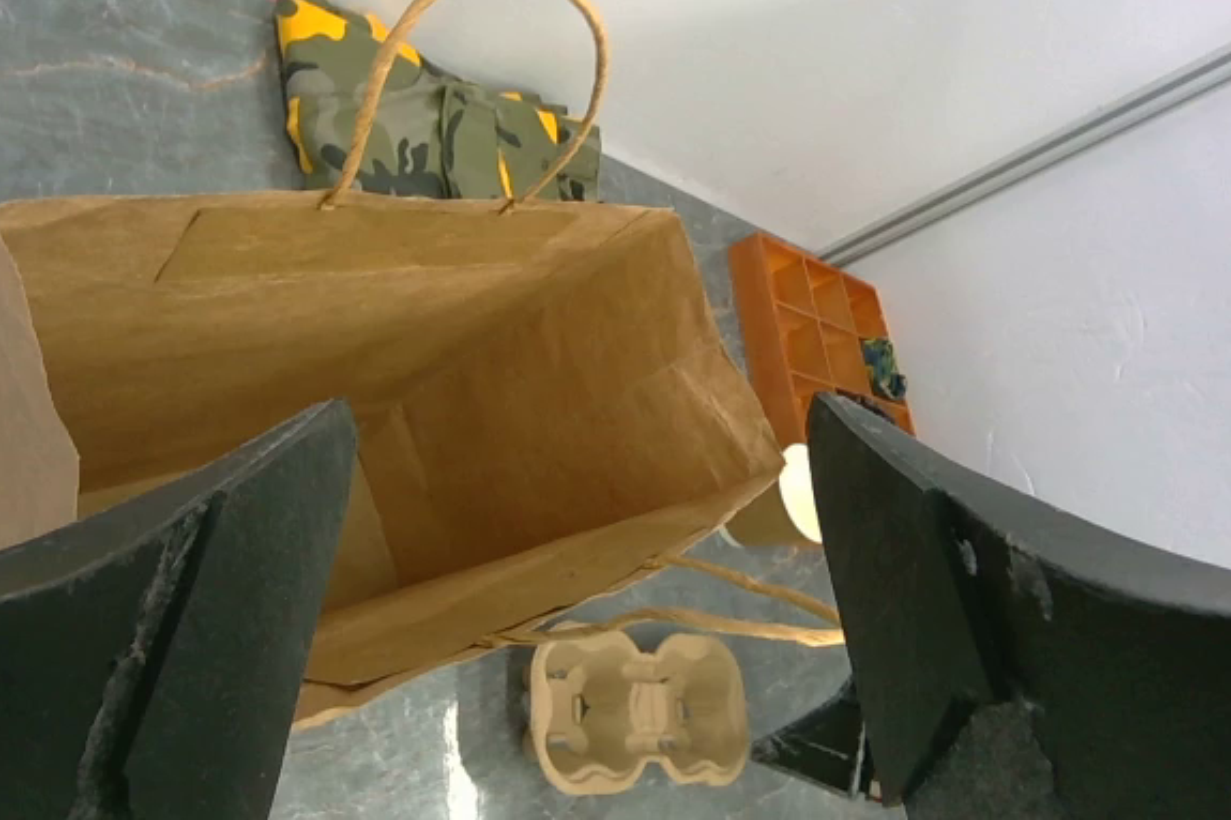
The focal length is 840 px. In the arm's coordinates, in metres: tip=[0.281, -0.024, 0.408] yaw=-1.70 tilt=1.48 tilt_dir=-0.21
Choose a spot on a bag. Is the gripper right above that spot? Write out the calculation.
Bag: at (561, 424)
Spot straight below the gripper: (53, 684)
Gap right in the picture ≈ 0.156 m
Gap up in the picture ≈ 0.114 m
Picture right, in the arm's axes = (cos(yaw), sin(yaw)) = (cos(-1.70), sin(-1.70)) = (-0.129, -0.992)
Picture up, in the arm's axes = (-sin(yaw), cos(yaw)) = (0.992, -0.129)
Move = gap right × picture right + gap up × picture up = 0.156 × (-0.129, -0.992) + 0.114 × (0.992, -0.129) = (0.093, -0.169) m
Goal = tip + move = (0.281, -0.024) + (0.093, -0.169) = (0.374, -0.193) m
Distance to move = √(0.093² + (-0.169)²) = 0.193 m
Lined up (within 0.02 m)? 0.193 ≥ 0.02, so no
